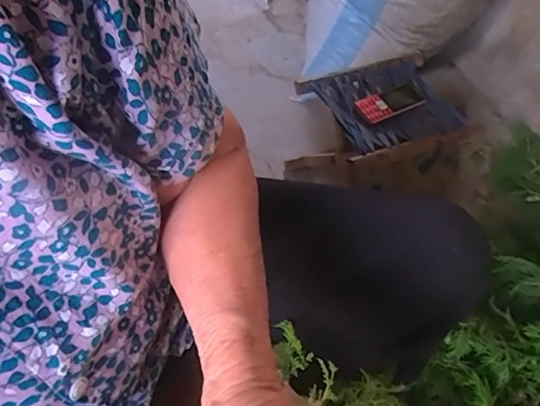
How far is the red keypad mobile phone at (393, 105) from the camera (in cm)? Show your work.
Opposite edges: (357, 115), (419, 90)
True span across the line of sight: about 11.6 cm
Span in the image = sqrt((419 - 357)^2 + (115 - 90)^2) = 67 px
Focal length: about 480 px
Depth = focal length * true span / span in the image = 480 * 11.6 / 67 = 83.1 cm
